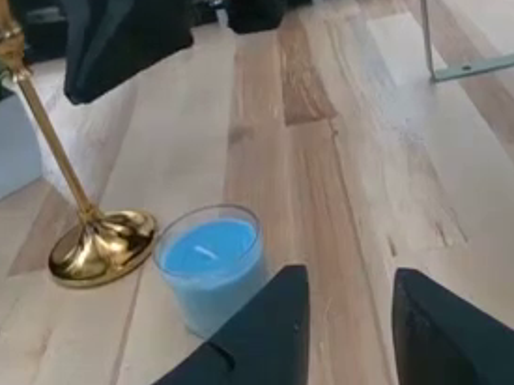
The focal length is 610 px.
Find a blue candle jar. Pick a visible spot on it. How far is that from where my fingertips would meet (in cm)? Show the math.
Where the fingertips would meet: pixel (352, 293), depth: about 10.9 cm
Blue candle jar: pixel (208, 256), depth: about 28.2 cm
Ahead = object depth - fingertip depth = 28.2 - 10.9 = 17.3 cm
Right of the fingertips: about -5.0 cm
Down from the fingertips: about 1.3 cm
Distance = sqrt(ahead^2 + right^2 + down^2) = sqrt(17.3^2 + (-5.0)^2 + 1.3^2) = 18.1 cm
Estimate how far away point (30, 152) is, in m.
0.45
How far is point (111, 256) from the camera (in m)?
0.35
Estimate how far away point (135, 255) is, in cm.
35.4
